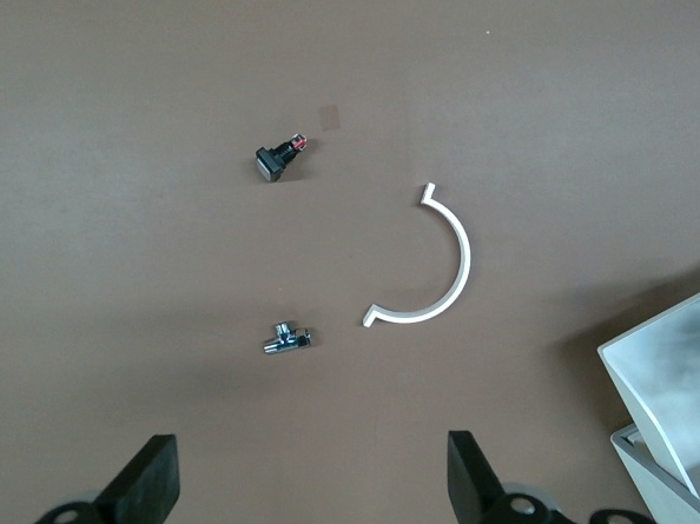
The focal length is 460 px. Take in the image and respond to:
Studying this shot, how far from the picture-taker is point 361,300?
1.930ft

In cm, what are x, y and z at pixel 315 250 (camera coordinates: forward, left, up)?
(58.2, 4.4, 1.5)

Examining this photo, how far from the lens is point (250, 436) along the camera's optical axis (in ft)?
2.00

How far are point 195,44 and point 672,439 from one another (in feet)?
2.39

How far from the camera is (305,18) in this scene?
0.55 meters

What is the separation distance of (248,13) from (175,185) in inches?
8.95

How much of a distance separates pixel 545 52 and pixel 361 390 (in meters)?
0.48

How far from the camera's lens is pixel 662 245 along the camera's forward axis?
1.885ft

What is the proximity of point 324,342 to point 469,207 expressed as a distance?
0.826ft

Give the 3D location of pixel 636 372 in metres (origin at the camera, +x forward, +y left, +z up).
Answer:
(0.510, -0.322, -0.125)

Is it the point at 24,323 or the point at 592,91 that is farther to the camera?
the point at 24,323

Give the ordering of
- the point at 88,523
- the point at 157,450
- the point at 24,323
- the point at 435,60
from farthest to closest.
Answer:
the point at 24,323, the point at 435,60, the point at 157,450, the point at 88,523

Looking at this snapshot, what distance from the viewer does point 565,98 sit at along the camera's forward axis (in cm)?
55.8

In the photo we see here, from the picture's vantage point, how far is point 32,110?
56.8 cm

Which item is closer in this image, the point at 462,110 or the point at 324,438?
the point at 462,110

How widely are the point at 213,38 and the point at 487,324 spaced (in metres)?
0.49

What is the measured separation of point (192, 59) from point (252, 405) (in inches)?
17.65

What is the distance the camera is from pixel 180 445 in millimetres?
614

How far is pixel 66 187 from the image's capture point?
0.58 m

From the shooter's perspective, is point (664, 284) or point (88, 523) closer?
point (88, 523)

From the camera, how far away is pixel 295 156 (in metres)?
0.56

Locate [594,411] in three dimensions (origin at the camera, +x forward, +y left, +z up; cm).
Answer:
(60.0, -32.3, -19.8)

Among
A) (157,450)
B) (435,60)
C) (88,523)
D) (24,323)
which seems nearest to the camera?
(88,523)
